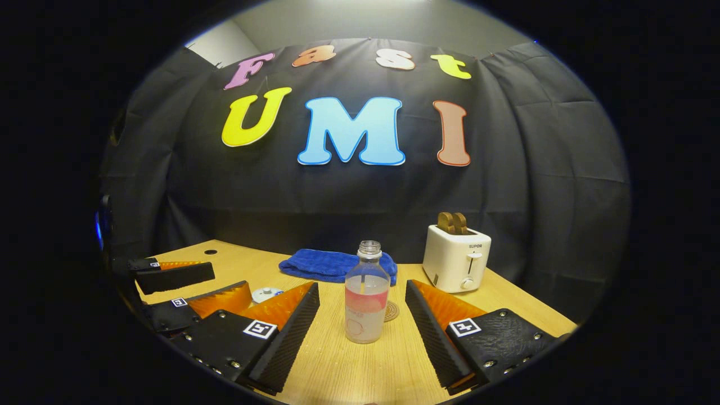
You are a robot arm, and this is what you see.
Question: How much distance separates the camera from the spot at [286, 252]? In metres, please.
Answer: Close to 0.59 metres.

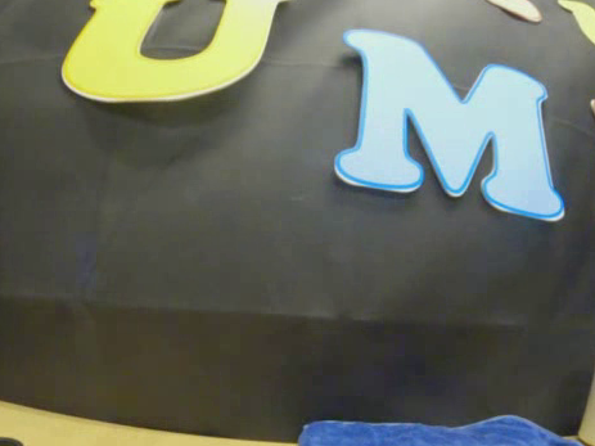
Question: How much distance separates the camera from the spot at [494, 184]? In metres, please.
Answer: Close to 0.57 metres.

